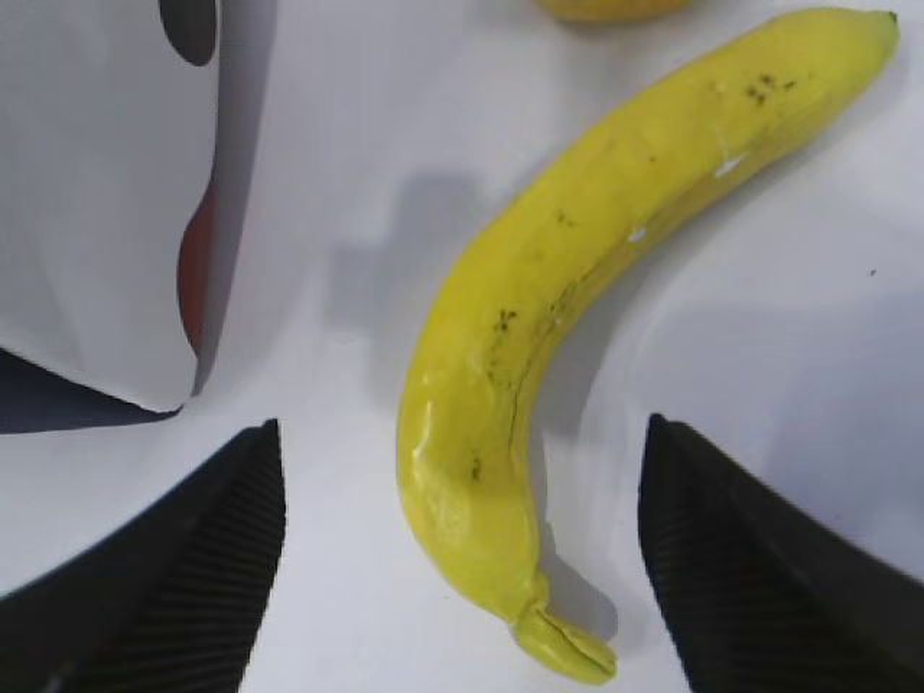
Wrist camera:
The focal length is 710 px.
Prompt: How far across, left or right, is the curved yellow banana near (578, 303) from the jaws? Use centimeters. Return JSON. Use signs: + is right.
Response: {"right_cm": 3.1}

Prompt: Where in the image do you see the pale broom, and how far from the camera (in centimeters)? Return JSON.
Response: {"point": null, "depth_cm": null}

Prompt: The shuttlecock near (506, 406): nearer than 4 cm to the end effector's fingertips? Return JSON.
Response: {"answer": null}

